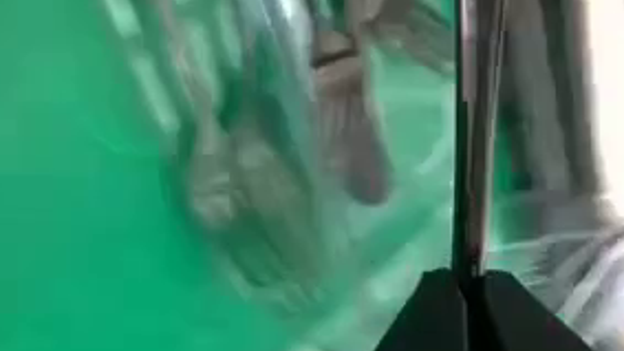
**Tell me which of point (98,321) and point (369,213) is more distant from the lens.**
point (369,213)

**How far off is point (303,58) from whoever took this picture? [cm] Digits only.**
26.3

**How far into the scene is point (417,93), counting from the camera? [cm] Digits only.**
31.3

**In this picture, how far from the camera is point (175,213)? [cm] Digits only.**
24.7

